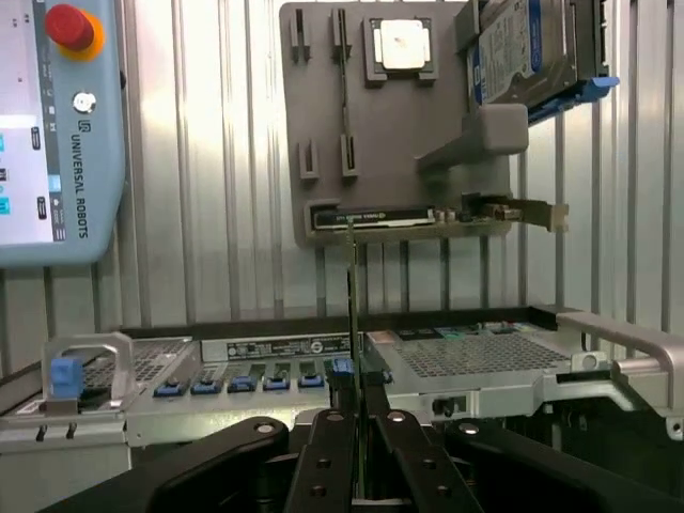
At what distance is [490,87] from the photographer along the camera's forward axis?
13.40 inches

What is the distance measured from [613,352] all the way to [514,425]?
13.4 cm

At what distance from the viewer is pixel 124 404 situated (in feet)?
0.747

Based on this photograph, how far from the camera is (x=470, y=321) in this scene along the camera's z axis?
39.3 cm

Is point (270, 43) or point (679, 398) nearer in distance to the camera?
point (679, 398)

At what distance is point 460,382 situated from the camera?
0.248 meters

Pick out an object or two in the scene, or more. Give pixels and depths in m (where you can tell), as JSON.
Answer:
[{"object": "teach pendant", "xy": [59, 128], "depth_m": 0.321}, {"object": "ram", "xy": [352, 310]}, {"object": "expansion card", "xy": [428, 217], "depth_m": 0.316}]

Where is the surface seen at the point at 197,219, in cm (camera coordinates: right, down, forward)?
(-12.9, -3.7, 37.6)

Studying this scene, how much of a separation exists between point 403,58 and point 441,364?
0.262m

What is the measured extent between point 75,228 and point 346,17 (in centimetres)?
28.4

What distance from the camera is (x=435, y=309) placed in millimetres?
409

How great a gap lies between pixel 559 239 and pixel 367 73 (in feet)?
0.821

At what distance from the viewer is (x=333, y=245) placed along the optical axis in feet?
1.285

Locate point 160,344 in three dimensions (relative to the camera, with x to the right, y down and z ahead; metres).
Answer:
(-0.152, 0.070, 0.354)

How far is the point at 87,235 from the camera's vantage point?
0.326 meters

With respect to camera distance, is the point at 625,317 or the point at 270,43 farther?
the point at 625,317

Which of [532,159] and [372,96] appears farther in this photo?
[532,159]

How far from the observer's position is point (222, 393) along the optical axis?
0.788ft
